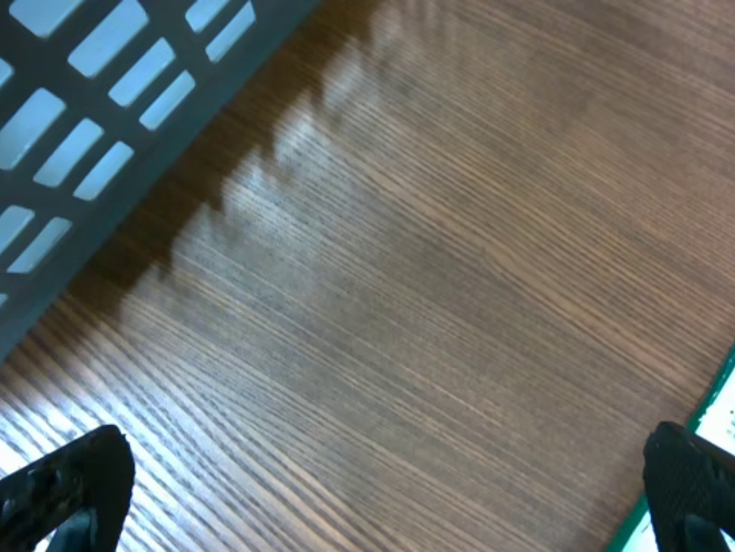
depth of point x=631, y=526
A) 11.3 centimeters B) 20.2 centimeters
B
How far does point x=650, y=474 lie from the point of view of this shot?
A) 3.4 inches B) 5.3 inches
A
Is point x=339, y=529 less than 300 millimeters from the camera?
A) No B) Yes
B
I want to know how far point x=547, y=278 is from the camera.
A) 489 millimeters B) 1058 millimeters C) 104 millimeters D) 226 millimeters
D
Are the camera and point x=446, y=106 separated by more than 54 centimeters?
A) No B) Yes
A
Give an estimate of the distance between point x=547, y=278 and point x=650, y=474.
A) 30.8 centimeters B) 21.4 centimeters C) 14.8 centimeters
C
